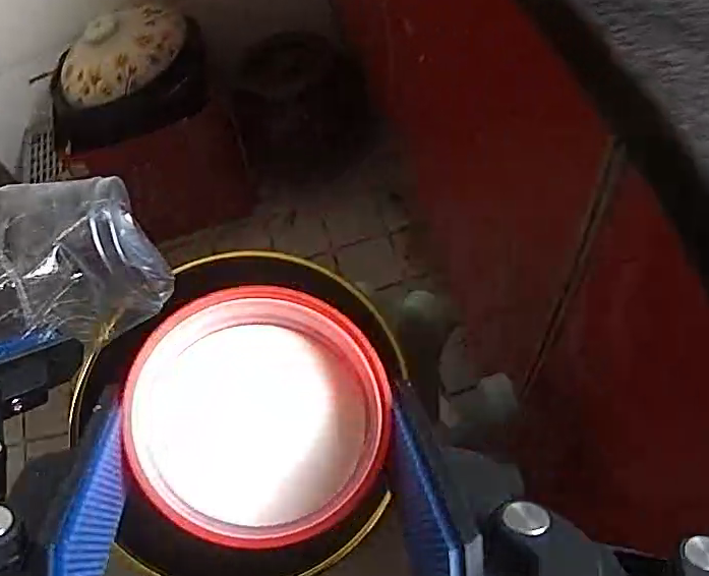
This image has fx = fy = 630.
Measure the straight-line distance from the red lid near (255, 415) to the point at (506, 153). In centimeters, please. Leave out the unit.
33.9

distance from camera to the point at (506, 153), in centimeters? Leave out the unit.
41.4

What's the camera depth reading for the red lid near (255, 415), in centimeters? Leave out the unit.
12.1

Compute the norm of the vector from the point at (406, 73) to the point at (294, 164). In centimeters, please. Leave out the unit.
43.6

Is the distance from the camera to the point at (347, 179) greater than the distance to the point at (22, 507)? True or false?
True

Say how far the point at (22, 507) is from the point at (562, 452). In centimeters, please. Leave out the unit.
47.2

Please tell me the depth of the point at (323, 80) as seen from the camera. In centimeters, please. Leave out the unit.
95.3

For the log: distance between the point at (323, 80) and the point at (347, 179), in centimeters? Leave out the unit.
20.2

